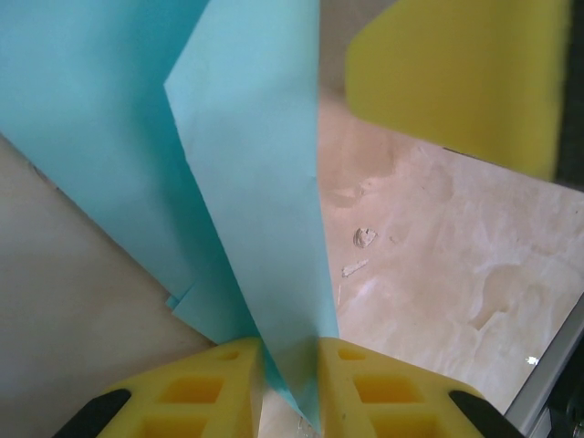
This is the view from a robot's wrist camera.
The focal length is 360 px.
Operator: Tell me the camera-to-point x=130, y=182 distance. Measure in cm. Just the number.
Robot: 7.0
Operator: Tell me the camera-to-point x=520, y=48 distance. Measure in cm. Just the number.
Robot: 3.9
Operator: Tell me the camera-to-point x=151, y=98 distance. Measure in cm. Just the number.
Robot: 7.0
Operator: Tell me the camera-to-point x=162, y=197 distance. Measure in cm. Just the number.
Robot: 7.4
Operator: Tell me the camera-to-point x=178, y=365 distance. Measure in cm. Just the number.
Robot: 7.3
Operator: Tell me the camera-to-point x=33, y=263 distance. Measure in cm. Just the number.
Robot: 6.5
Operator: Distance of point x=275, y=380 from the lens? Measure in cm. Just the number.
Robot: 9.9
